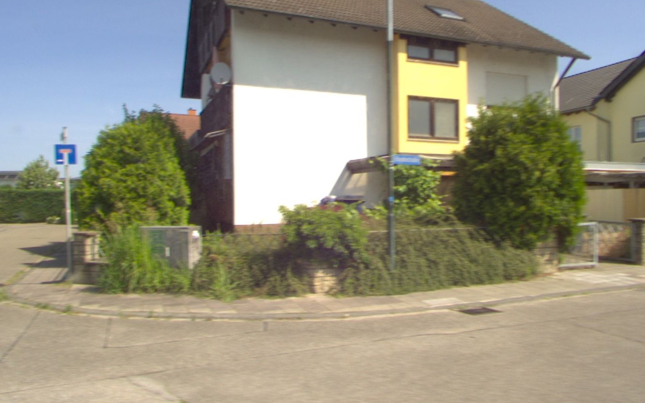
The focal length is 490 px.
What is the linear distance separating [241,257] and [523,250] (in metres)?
5.45

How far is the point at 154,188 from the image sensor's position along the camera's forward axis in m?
13.7

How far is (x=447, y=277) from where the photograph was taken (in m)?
8.63

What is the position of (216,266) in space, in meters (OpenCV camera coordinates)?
(-1.84, 1.08, 8.57)

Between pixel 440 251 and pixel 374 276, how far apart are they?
4.38 ft

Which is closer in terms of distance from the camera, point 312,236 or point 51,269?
point 312,236

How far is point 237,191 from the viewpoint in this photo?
1470cm

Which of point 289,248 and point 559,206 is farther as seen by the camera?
point 559,206

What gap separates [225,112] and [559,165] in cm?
959

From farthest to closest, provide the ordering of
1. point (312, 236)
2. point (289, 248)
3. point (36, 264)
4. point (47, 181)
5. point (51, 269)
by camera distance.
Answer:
1. point (47, 181)
2. point (36, 264)
3. point (51, 269)
4. point (289, 248)
5. point (312, 236)

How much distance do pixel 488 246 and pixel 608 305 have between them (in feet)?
7.41

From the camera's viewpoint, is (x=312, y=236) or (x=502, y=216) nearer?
(x=312, y=236)

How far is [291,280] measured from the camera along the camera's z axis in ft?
25.8

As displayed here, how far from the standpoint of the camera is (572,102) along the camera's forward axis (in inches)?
1242

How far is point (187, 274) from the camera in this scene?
334 inches

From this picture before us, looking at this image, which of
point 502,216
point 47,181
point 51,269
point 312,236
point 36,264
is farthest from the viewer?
point 47,181

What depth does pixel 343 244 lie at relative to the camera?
7997mm

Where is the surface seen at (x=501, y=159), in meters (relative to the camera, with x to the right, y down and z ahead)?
(3.34, -0.76, 9.23)

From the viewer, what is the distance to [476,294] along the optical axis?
8.13 meters

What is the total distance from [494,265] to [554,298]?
1.30m

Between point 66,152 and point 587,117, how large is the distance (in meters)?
29.3

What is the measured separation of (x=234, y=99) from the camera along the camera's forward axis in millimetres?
14705

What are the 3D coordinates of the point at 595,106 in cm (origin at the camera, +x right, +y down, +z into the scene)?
(1606, -539, 2904)
